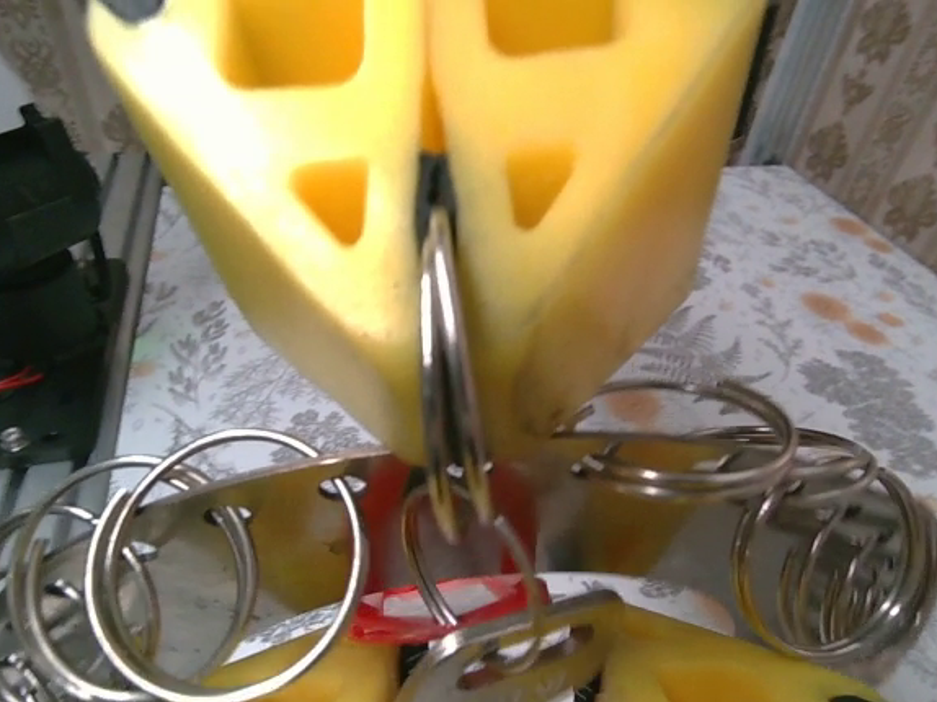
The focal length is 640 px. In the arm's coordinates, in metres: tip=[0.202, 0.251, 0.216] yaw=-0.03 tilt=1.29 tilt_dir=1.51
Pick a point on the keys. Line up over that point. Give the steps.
Keys: pixel (485, 683)
Where the gripper would land: (500, 630)
Offset right in the picture ≈ -0.005 m
Offset up in the picture ≈ -0.016 m
Picture right, in the arm's axes = (cos(yaw), sin(yaw)) = (cos(-0.03), sin(-0.03)) = (1.000, -0.030)
Picture up, in the arm's axes = (-sin(yaw), cos(yaw)) = (0.030, 1.000)
Move = offset right · picture right + offset up · picture up = -0.005 · (1.000, -0.030) + (-0.016) · (0.030, 1.000) = (-0.005, -0.016) m
New position = tip + move = (0.202, 0.251) + (-0.005, -0.016) = (0.197, 0.235) m
Distance to move = √((-0.005)² + (-0.016)²) = 0.017 m
Lined up to begin with (within 0.02 m)? 0.017 < 0.02, so yes
